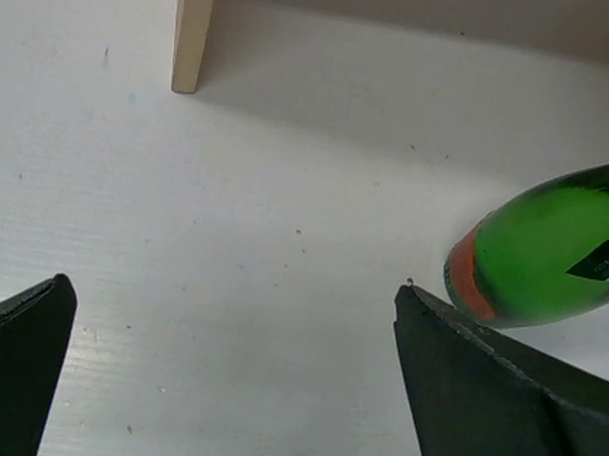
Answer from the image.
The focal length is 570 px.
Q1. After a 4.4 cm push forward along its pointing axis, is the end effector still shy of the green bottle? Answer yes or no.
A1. Yes

